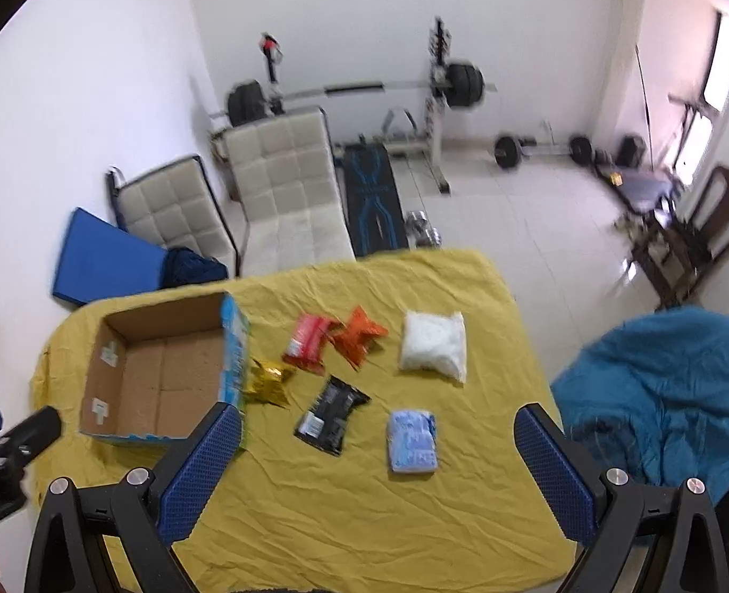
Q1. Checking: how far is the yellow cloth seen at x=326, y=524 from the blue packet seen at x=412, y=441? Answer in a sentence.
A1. My estimate is 189 millimetres.

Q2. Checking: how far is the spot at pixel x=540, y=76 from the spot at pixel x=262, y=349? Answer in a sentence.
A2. My estimate is 2605 millimetres.

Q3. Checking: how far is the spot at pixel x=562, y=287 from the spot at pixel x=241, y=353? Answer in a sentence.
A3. My estimate is 1612 millimetres.

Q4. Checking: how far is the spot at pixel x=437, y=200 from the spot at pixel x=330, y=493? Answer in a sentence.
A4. My estimate is 1860 millimetres.

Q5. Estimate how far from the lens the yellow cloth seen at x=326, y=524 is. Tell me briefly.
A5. 404 millimetres.

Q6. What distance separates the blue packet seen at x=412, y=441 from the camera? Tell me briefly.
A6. About 436 millimetres.

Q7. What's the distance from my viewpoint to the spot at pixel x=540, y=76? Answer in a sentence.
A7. That's 1785 millimetres.

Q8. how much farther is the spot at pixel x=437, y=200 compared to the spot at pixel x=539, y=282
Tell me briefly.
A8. 428 millimetres.

